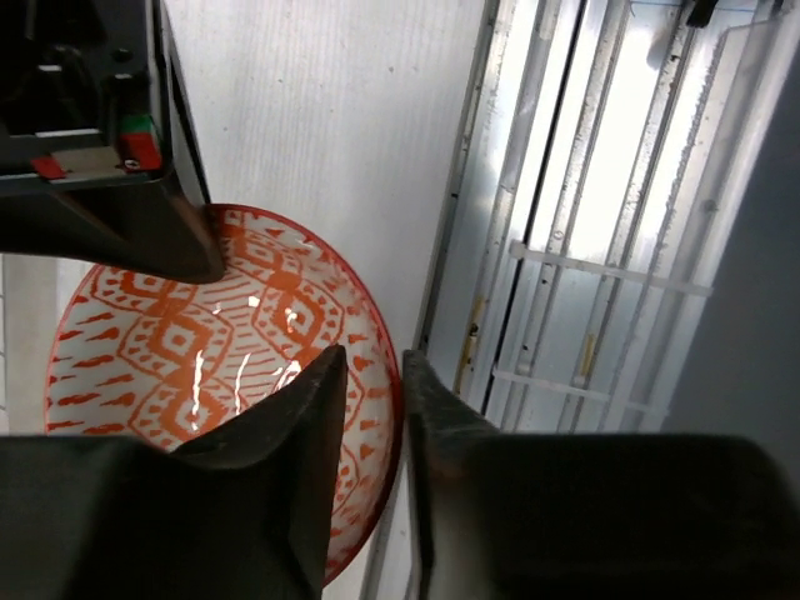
Prompt: What is the separation between the fingertips and the red-and-white patterned bowl at (159, 359)?
A) 17.4cm B) 8.2cm
Response: B) 8.2cm

